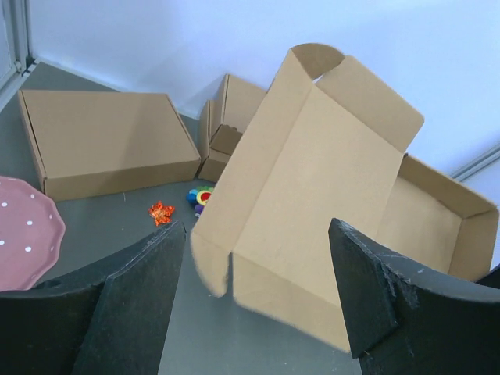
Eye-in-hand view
### The dotted pink plate at (x=23, y=234), left or right of the fingertips, and how much, in millimetres? Tell me briefly.
Just about 327 millimetres left.

### Along the direction of approach, how far does the dotted pink plate at (x=23, y=234) lie ahead of the tips, in millimetres? Tell me briefly.
Roughly 139 millimetres ahead of the tips.

